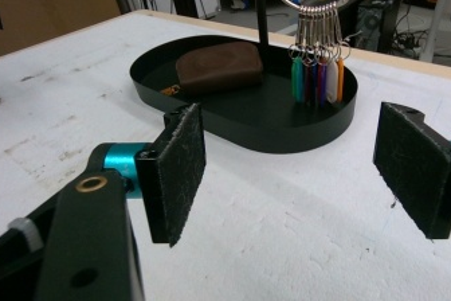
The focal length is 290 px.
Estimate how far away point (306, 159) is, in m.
0.263
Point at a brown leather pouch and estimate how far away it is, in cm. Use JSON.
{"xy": [222, 67], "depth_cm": 35.3}
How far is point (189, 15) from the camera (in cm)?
144.1
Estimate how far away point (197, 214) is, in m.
0.226
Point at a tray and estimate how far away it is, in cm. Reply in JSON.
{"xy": [254, 116], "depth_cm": 31.9}
